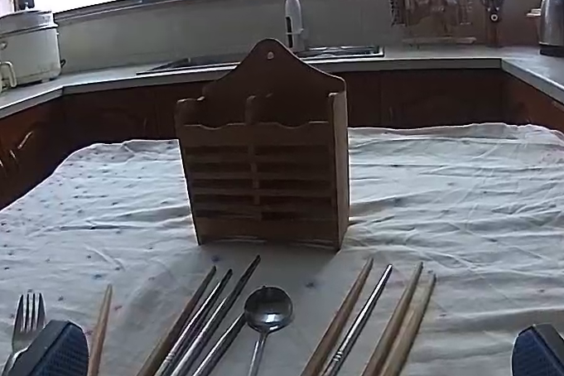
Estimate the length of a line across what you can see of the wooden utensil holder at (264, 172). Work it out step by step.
True size ≈ 19.4 cm
Opposite edges: (258, 42), (264, 244)
Size in pixels = √((264 - 258)² + (244 - 42)²) = 202 px
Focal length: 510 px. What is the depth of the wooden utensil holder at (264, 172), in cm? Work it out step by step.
Distance from the camera = focal length × true size / size in pixels = 510 × 19.4 / 202 = 49.0 cm
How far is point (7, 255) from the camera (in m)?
0.478
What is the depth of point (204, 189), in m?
0.472
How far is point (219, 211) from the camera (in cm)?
47.6
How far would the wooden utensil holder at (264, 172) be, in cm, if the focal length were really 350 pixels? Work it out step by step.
Distance from the camera = focal length × true size / size in pixels = 350 × 19.4 / 202 = 33.6 cm
